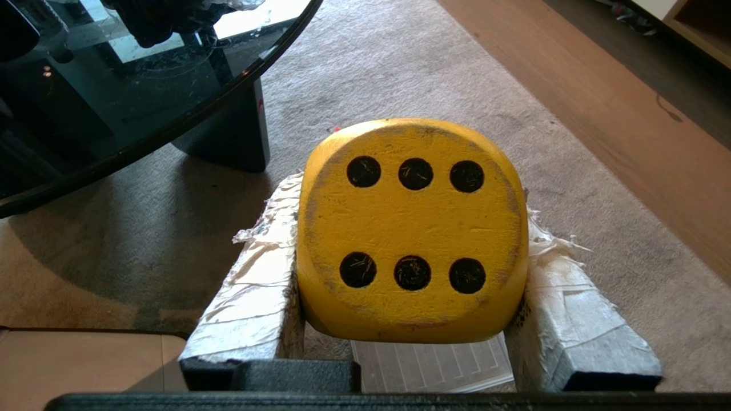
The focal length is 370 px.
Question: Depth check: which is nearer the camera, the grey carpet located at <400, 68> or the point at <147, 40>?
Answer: point at <147, 40>

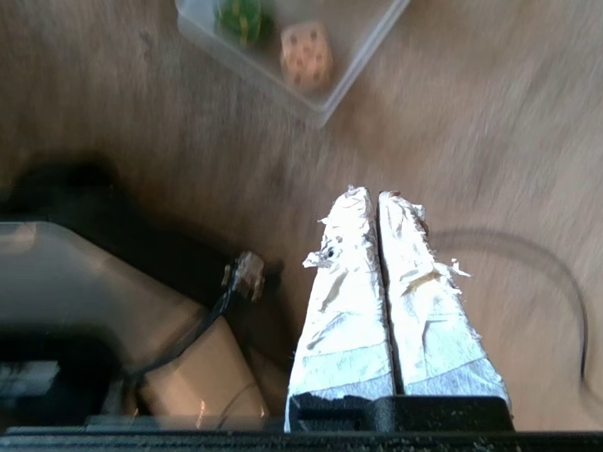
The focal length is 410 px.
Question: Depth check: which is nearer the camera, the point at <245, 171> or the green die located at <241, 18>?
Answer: green die located at <241, 18>

